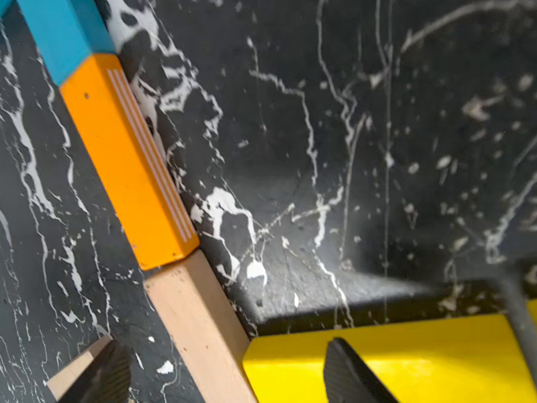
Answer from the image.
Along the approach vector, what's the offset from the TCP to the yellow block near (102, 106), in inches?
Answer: 2.5
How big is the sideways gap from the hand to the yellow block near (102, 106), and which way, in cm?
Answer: 5.2 to the left
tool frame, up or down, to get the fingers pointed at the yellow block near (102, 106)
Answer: up
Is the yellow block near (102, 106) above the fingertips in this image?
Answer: yes
